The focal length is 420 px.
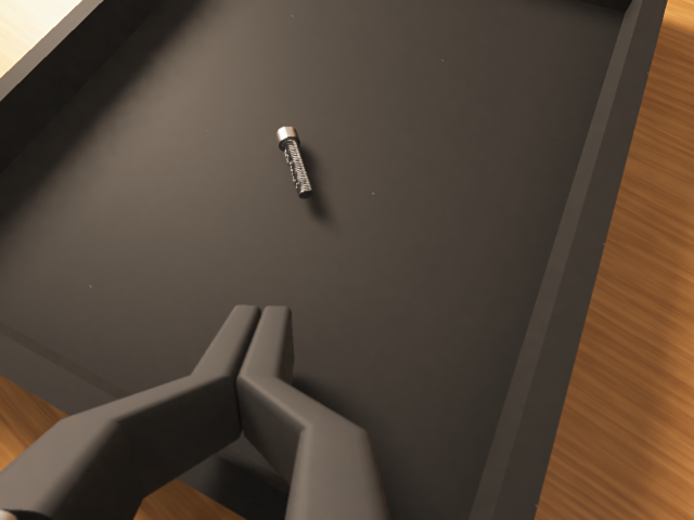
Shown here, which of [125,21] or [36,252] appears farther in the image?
[125,21]

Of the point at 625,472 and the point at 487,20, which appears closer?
the point at 625,472

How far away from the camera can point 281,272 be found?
5.11 inches

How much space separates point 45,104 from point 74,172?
3.1 centimetres

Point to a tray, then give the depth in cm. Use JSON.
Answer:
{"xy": [386, 245], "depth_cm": 13.2}

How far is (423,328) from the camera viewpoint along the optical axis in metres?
0.121

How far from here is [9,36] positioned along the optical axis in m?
0.184

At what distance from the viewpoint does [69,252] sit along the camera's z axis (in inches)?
5.33

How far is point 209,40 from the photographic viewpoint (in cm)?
17.3

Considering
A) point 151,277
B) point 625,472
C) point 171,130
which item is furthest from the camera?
point 171,130

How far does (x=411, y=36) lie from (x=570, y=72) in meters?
0.063

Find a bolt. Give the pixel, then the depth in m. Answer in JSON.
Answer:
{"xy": [293, 158], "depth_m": 0.140}

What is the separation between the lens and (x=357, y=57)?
0.166 metres

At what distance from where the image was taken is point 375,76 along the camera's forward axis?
0.162 m

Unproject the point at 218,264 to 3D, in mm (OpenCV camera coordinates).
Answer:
(-41, 2, 132)

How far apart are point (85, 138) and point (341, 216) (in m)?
0.101

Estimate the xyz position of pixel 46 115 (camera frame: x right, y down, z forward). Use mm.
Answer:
(-113, -54, 156)

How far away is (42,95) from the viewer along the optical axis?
153 mm

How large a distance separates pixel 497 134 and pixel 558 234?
0.043 metres
